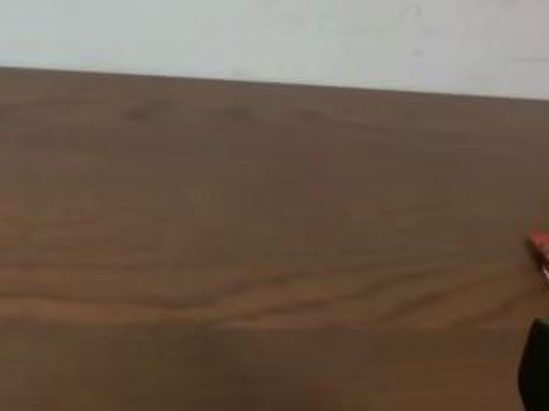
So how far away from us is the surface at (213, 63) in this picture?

23 in

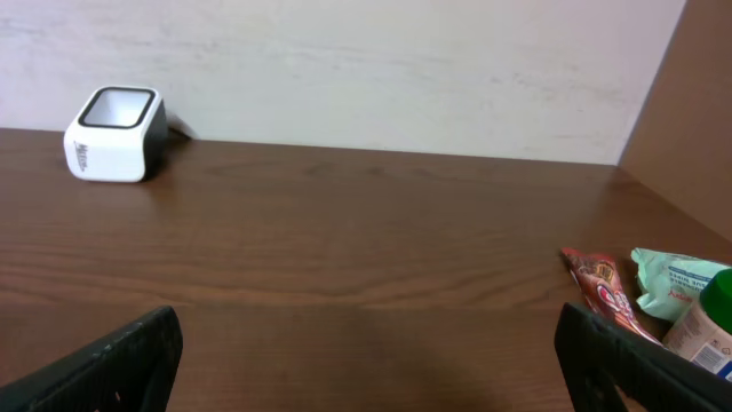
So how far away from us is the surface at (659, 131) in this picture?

23 in

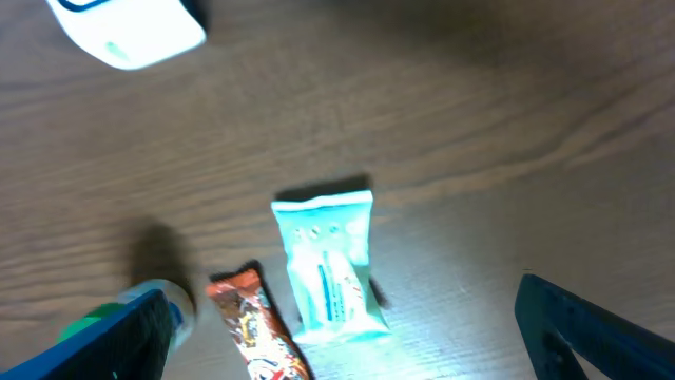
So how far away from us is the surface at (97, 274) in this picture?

13 in

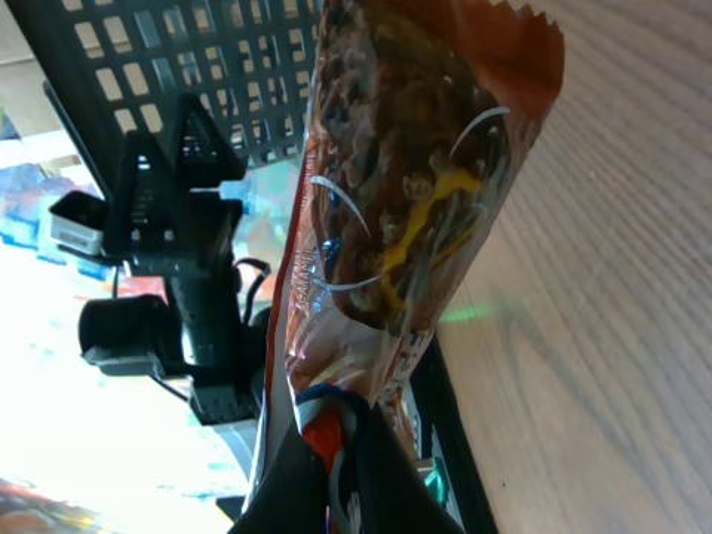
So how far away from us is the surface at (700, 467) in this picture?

4 in

